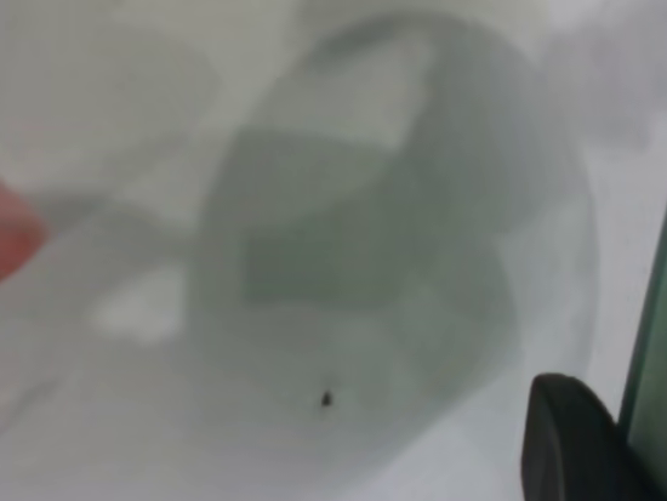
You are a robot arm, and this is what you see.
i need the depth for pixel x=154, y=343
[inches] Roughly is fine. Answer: Around 9 inches.
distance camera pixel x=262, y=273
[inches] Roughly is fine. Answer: Around 10 inches.
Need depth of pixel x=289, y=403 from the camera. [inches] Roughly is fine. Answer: Around 10 inches.
